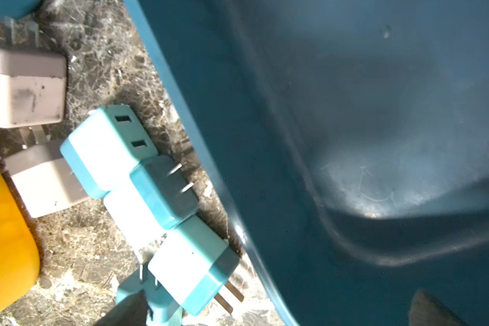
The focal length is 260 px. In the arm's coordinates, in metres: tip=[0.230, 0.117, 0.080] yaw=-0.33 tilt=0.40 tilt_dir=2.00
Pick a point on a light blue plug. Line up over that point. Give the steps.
Light blue plug: at (108, 145)
Spot straight below the gripper: (279, 295)
Gap right in the picture: about -0.119 m
Gap up in the picture: about 0.042 m
Picture right, in the arm's axes = (cos(yaw), sin(yaw)) = (cos(-0.33), sin(-0.33)) = (0.946, -0.324)
Picture up, in the arm's axes = (-sin(yaw), cos(yaw)) = (0.324, 0.946)
Move = gap right * picture right + gap up * picture up = -0.119 * (0.946, -0.324) + 0.042 * (0.324, 0.946) = (-0.099, 0.078) m
Goal = tip + move = (0.230, 0.117) + (-0.099, 0.078) = (0.131, 0.195) m
Distance to move = sqrt((-0.099)^2 + 0.078^2) = 0.126 m
Lined up before moving (within 0.02 m)? 0.126 >= 0.02, so no
